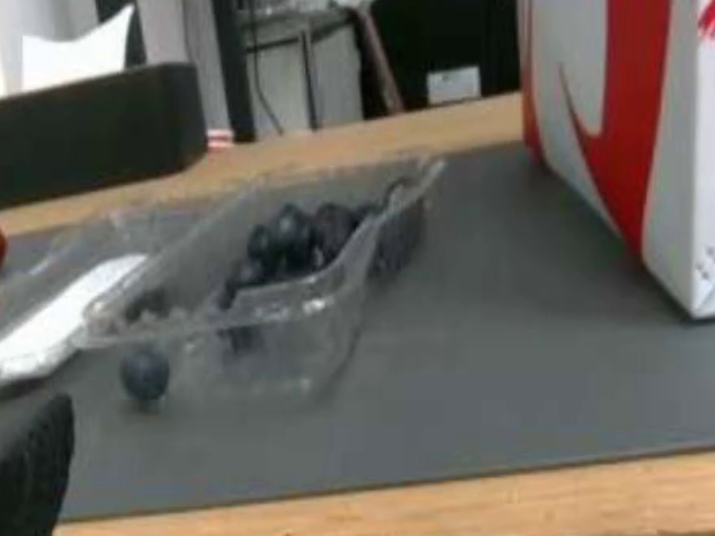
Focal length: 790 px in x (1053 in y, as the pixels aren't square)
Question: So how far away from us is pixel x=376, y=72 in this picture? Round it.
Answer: 274 cm

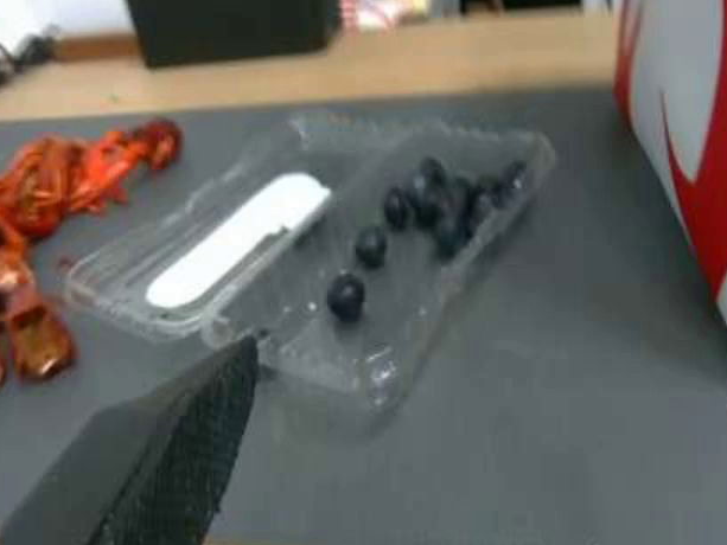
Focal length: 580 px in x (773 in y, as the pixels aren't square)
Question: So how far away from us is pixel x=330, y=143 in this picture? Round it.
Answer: 48 cm

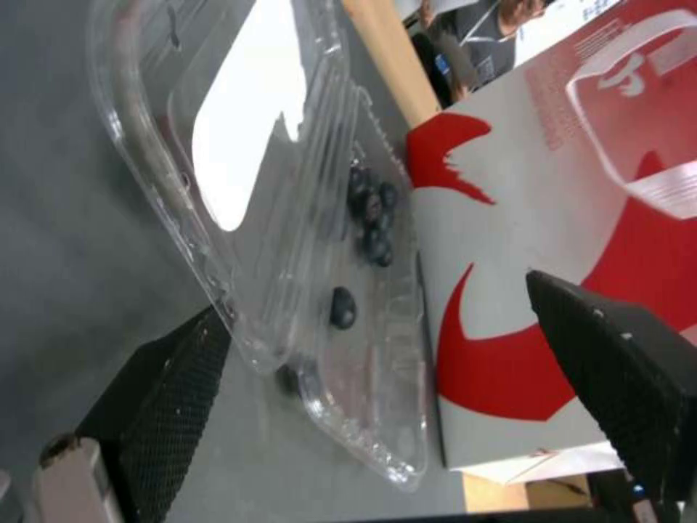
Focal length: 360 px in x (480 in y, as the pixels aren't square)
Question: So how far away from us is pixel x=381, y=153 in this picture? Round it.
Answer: 30 cm

